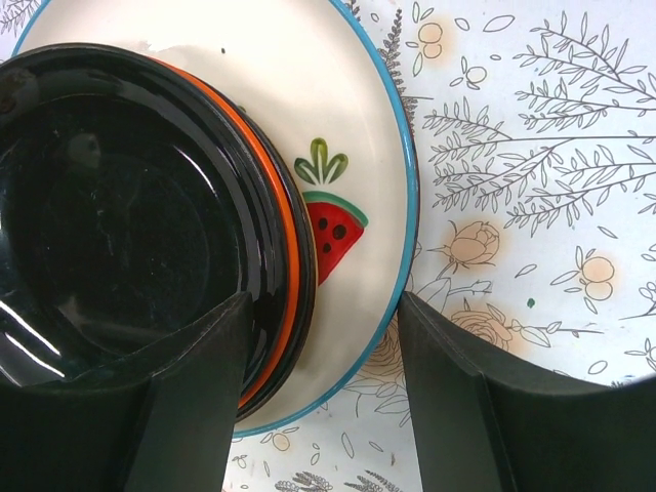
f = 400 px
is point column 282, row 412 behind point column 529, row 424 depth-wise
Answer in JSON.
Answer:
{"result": true}
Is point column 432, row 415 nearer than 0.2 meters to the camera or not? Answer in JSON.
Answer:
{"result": true}
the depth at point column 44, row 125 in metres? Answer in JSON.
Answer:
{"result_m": 0.149}
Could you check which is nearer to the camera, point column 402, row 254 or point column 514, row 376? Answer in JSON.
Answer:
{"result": "point column 514, row 376"}
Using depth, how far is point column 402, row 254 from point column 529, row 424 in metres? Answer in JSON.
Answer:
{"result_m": 0.093}
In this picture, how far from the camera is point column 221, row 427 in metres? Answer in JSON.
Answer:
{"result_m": 0.106}
